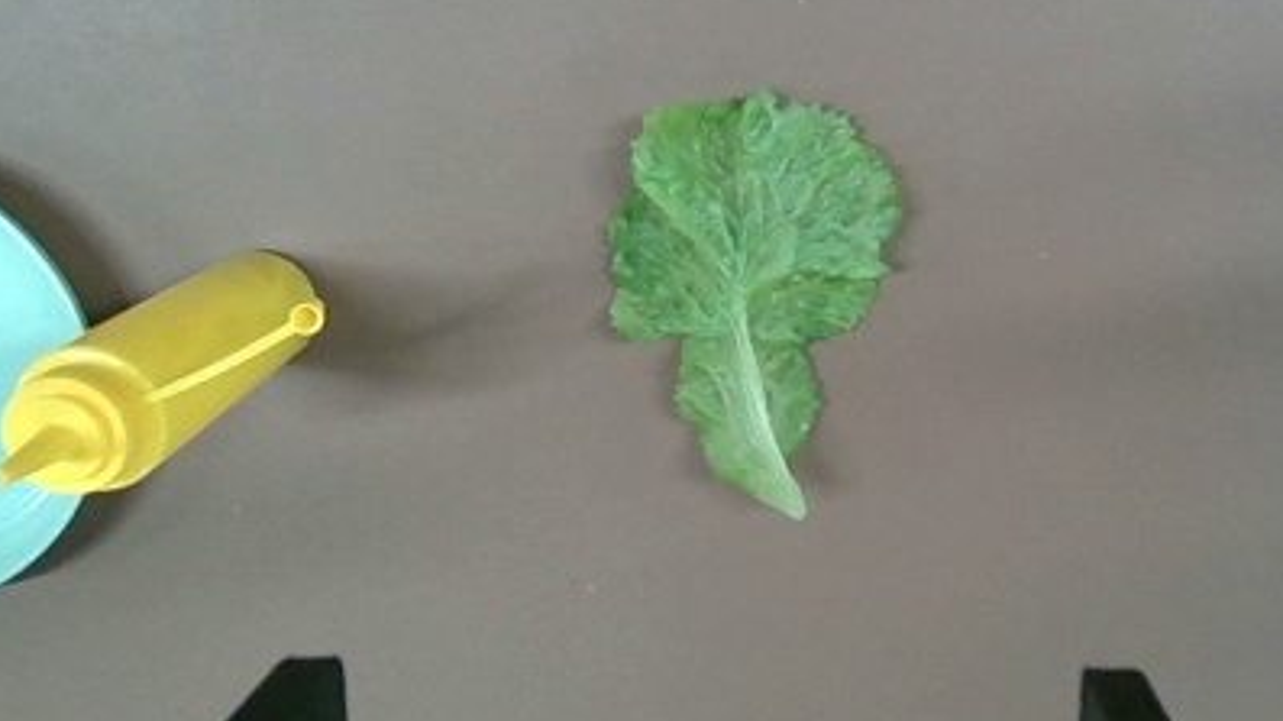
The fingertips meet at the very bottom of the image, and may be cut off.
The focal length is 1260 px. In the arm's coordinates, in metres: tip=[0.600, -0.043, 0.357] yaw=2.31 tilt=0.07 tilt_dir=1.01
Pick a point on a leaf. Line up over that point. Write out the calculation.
Leaf: pixel (757, 218)
Where the gripper would land: (754, 235)
Offset right in the picture: about 0.002 m
Offset up in the picture: about 0.006 m
Picture right, in the arm's axes = (cos(yaw), sin(yaw)) = (cos(2.31), sin(2.31)) = (-0.674, 0.739)
Picture up, in the arm's axes = (-sin(yaw), cos(yaw)) = (-0.739, -0.674)
Move = offset right * picture right + offset up * picture up = 0.002 * (-0.674, 0.739) + 0.006 * (-0.739, -0.674) = (-0.006, -0.003) m
Goal = tip + move = (0.600, -0.043) + (-0.006, -0.003) = (0.594, -0.046) m
Length of the move = sqrt((-0.006)^2 + (-0.003)^2) = 0.007 m
Already lined up (within 0.02 m)? 0.007 < 0.02, so yes
